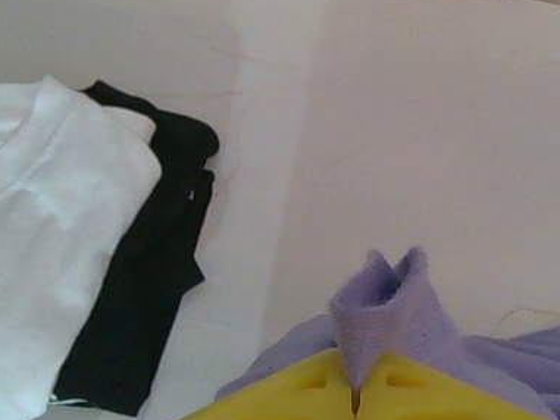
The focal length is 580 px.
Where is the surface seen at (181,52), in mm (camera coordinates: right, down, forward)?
(-72, -117, 432)

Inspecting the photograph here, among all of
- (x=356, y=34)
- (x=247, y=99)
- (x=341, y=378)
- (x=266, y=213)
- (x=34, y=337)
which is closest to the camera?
(x=341, y=378)

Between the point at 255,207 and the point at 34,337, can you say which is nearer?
the point at 34,337

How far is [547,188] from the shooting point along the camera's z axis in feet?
1.368

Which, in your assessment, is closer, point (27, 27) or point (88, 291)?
point (88, 291)

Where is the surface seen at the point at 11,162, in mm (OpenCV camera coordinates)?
(-141, -26, 321)

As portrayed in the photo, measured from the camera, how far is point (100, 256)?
30.7 centimetres

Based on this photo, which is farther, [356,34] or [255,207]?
[356,34]

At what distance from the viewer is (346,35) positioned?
452 millimetres

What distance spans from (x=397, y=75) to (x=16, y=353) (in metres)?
0.315

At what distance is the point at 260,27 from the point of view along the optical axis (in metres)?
0.447

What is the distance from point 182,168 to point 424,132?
0.180m

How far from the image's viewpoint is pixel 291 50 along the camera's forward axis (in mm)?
442

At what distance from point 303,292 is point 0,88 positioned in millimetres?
212

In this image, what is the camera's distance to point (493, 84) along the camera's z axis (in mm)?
449

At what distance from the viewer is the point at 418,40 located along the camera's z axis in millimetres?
458

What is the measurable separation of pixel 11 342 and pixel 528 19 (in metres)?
0.454

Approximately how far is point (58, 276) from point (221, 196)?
0.124 meters

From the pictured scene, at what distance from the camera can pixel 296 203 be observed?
39.5 cm

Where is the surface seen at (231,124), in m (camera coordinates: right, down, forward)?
(-0.033, -0.061, 0.413)

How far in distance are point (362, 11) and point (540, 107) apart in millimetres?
166

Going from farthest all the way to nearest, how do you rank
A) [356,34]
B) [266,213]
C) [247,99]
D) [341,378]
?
[356,34] > [247,99] > [266,213] > [341,378]

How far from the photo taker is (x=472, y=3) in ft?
1.572
